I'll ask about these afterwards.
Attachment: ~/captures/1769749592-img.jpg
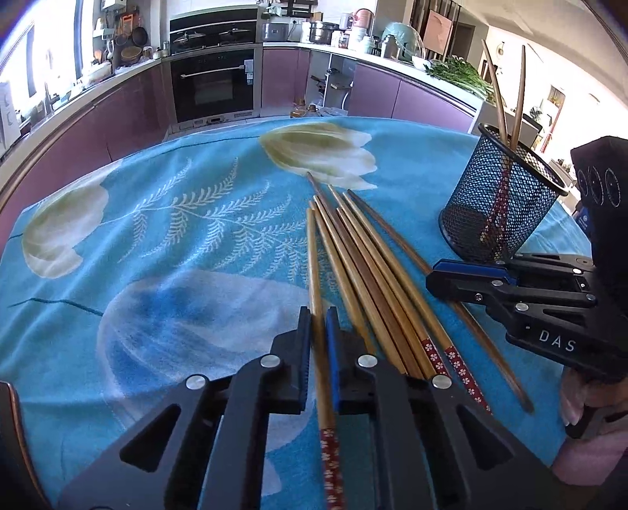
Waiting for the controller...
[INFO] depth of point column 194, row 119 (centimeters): 183
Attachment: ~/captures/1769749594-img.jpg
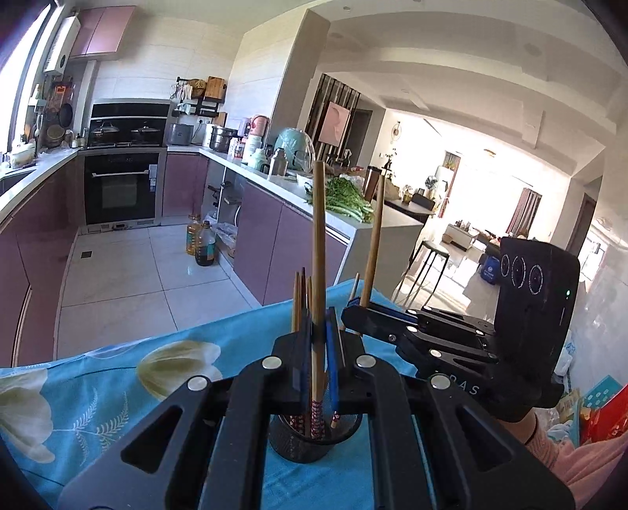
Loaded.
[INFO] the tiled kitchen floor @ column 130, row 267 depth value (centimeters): 141
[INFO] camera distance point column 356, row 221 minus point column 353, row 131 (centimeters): -313
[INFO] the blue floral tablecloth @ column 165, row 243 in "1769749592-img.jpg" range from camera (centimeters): 15
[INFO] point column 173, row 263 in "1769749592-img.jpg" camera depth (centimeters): 14
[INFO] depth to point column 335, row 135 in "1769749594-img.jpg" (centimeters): 367
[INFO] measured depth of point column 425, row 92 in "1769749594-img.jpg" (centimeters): 286
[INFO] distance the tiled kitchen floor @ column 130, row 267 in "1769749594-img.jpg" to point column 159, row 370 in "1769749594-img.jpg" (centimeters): 165
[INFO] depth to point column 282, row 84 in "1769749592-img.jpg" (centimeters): 190
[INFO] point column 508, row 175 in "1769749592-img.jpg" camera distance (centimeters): 12
